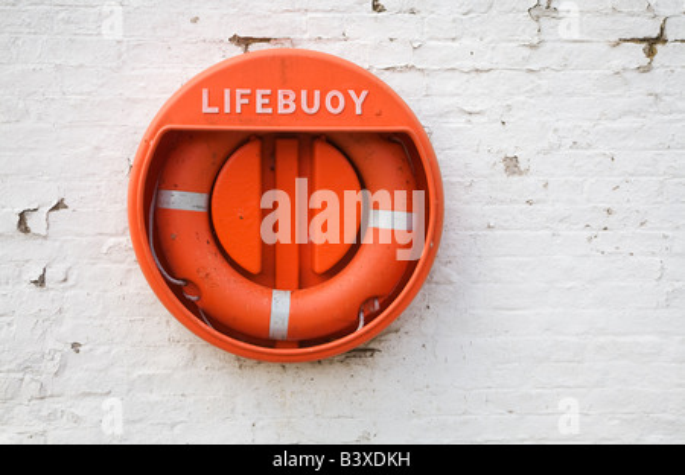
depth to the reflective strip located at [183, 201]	2.69 meters
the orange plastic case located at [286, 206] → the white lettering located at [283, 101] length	0.31 meters
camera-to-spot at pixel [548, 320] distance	2.90 meters
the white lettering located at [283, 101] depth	2.64 meters
